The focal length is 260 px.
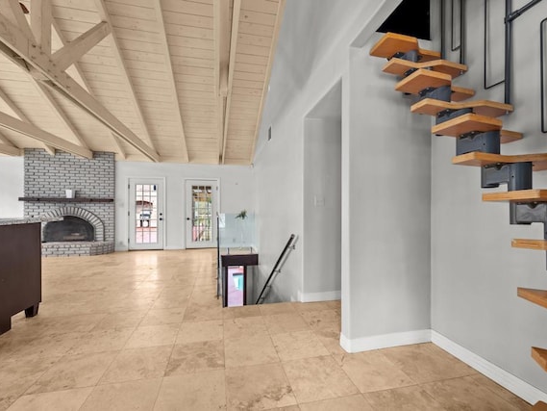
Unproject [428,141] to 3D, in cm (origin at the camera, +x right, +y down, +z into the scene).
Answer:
(125, -52, 211)

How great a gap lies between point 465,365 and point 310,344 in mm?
1065

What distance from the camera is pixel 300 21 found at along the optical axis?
303cm

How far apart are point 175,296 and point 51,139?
14.4 feet

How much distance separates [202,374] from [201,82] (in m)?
4.23

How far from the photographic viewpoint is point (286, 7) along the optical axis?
319 centimetres

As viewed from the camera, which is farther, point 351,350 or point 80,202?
point 80,202

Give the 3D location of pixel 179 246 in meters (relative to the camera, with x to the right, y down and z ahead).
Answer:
(-2.80, 1.22, 7.70)

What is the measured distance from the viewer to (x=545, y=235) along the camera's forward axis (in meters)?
1.14

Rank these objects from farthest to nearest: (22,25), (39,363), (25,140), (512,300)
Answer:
(25,140) → (22,25) → (39,363) → (512,300)

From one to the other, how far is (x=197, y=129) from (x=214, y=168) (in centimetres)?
213

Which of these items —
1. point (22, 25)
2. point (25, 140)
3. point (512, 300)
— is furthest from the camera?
point (25, 140)

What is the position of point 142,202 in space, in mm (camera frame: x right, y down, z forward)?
(-3832, -87, 7588)

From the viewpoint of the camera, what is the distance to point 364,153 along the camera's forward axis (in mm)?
2009

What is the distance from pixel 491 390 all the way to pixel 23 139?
929 cm

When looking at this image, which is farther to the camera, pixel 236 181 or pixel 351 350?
pixel 236 181

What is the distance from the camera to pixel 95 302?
3173mm

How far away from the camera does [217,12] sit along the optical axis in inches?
112

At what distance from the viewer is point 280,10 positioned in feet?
9.35

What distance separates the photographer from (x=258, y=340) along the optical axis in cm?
216

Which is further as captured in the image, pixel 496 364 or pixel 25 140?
pixel 25 140

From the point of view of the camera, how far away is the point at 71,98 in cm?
334

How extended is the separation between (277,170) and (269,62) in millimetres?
1678
